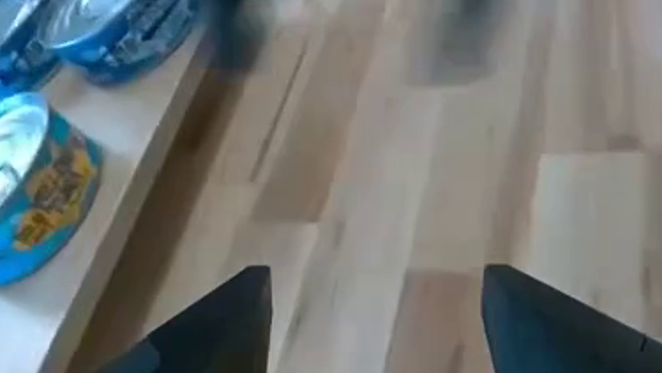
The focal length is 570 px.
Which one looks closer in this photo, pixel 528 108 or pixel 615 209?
pixel 615 209

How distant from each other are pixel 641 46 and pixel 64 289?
0.247 meters

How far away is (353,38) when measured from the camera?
306 millimetres

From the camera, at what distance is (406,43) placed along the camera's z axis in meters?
0.284

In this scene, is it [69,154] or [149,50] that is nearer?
[69,154]

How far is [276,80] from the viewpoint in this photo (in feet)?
1.041

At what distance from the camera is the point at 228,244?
0.869ft

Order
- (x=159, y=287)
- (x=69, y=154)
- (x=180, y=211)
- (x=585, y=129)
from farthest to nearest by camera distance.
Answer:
(x=180, y=211) > (x=159, y=287) > (x=69, y=154) > (x=585, y=129)

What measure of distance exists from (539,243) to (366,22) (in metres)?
0.164

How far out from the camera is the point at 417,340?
197 millimetres

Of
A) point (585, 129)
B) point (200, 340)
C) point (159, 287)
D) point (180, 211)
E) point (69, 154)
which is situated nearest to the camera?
point (200, 340)

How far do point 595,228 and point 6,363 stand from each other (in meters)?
0.224

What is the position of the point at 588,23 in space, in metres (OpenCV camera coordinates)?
(0.107, -0.068, 0.238)

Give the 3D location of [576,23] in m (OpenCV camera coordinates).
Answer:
(0.103, -0.068, 0.241)

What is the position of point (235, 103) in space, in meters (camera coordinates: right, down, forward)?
(-0.053, -0.046, 0.322)

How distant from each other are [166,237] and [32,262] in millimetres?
65

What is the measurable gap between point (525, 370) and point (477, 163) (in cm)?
14.6

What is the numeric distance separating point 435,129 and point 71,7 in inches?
8.01

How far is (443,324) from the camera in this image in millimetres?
196

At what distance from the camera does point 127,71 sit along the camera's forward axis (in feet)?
0.954

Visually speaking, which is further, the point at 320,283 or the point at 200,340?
the point at 320,283

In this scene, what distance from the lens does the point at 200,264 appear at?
0.266 meters

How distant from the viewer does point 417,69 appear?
0.270 m
